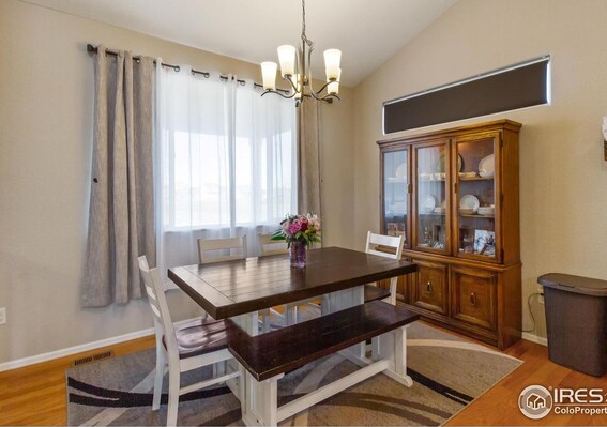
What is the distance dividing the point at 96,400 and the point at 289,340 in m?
1.27

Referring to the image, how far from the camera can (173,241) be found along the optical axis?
2997mm

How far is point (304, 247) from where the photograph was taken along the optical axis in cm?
226

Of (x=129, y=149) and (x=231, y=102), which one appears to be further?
(x=231, y=102)

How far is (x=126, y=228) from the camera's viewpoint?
263 centimetres

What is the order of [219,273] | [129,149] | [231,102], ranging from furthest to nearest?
[231,102]
[129,149]
[219,273]

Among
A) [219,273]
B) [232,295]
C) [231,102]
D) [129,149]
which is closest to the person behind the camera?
[232,295]

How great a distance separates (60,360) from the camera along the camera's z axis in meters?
2.51

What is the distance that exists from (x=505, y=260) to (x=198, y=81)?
3121 millimetres

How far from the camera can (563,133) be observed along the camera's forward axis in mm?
2543

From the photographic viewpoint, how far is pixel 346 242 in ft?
14.1

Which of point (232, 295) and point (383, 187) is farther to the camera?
point (383, 187)

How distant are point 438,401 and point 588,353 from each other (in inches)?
46.7

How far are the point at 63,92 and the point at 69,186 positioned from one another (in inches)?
28.5

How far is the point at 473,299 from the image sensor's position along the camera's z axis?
9.16 feet

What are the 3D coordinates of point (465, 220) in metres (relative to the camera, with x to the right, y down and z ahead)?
(1.48, 0.07, 2.94)

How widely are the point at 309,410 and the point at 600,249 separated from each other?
7.87ft

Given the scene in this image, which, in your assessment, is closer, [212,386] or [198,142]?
[212,386]

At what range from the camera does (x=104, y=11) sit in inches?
99.8

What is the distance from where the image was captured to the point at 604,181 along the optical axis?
7.72 ft

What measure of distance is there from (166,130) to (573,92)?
3337mm

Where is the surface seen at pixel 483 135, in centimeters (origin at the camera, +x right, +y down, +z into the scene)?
(150, -65, 268)

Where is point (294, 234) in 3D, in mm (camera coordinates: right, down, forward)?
(-57, 143, 2168)
